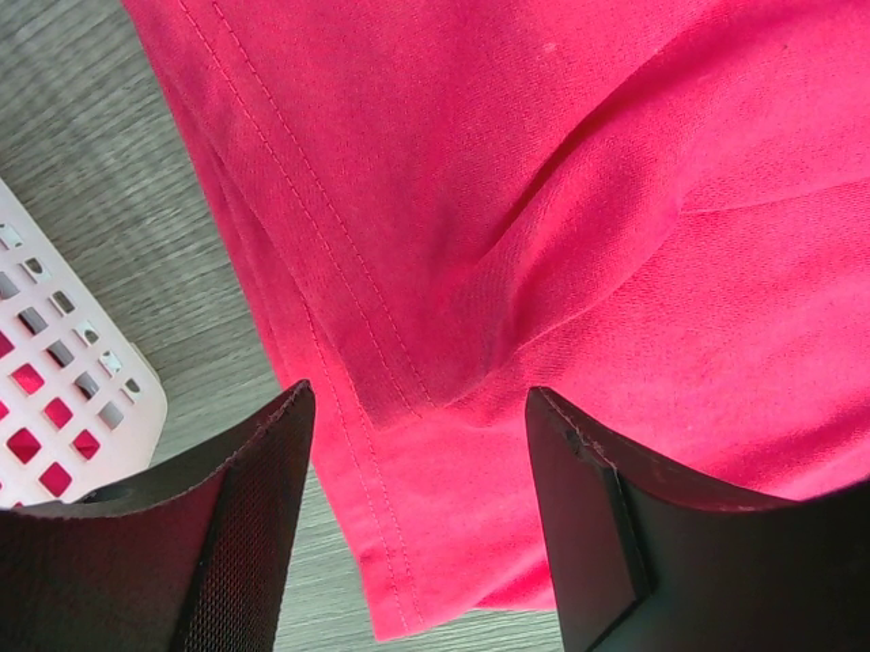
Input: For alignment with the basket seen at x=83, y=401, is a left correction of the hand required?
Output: Yes
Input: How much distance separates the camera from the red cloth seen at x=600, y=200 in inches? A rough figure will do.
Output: 5 in
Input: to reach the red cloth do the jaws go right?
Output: Yes
